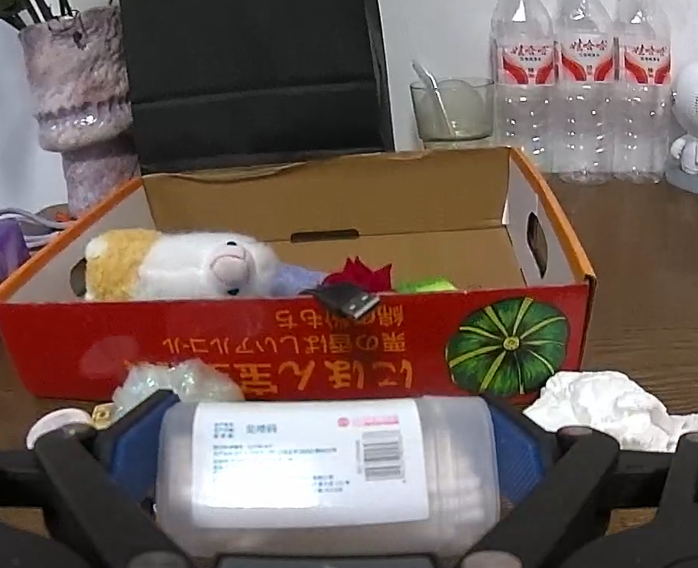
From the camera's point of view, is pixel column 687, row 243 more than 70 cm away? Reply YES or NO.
NO
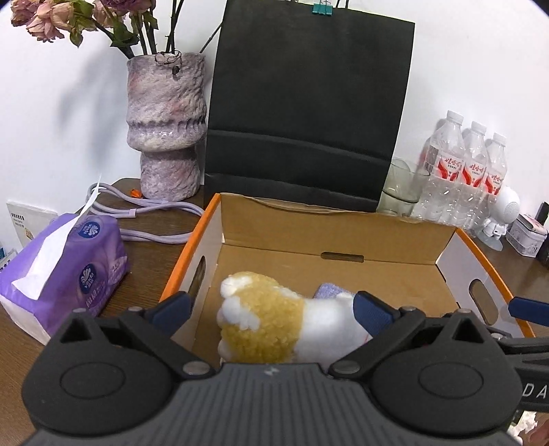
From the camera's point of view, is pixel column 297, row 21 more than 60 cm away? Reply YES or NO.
NO
